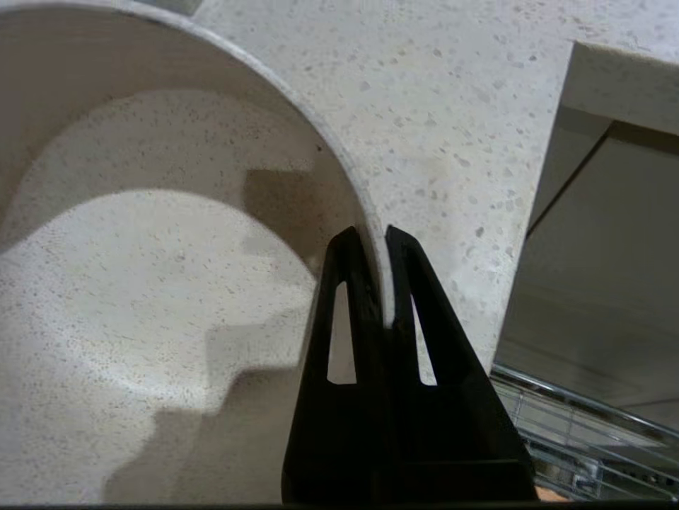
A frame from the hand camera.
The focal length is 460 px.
the off-white bowl at column 118, row 283 camera distance = 164 millimeters
the speckled countertop at column 450, row 142 depth from viewpoint = 186 millimeters
pixel column 447, row 82 depth estimate = 197 millimeters
deeper object, pixel column 539, row 19 vs pixel column 153, row 346 = pixel column 539, row 19
measured depth of pixel column 221, row 308 = 167 millimeters
